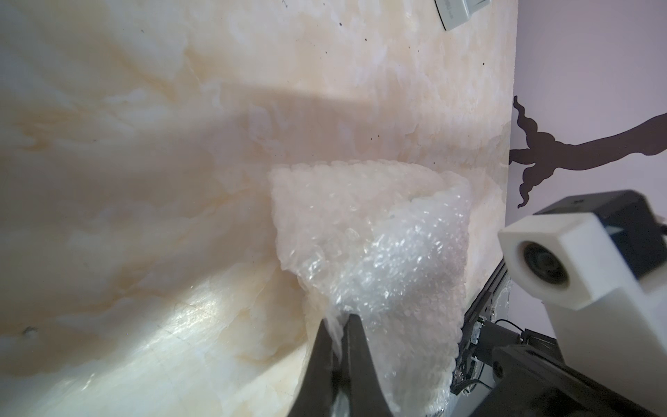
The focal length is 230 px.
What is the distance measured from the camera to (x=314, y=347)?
0.245 ft

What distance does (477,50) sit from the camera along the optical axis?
33.3cm

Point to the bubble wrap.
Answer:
(375, 230)

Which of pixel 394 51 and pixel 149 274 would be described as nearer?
pixel 149 274

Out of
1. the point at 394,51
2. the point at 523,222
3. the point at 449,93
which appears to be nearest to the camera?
the point at 523,222

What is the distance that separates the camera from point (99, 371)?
0.088 meters

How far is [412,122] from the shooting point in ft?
0.744

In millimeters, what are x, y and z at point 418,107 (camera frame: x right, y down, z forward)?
(84, -89, 234)

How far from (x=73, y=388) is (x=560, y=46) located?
753mm

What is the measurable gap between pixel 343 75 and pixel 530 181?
0.605 metres

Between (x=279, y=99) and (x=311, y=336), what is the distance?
0.450ft

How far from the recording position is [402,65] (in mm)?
208

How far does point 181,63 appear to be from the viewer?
0.097 meters

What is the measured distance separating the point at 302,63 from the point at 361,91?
0.178 ft

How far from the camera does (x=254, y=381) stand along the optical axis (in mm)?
134

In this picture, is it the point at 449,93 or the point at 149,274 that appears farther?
the point at 449,93

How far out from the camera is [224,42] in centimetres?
10.7

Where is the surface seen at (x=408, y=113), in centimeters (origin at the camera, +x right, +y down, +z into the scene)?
(7.0, -8.0, 22.2)
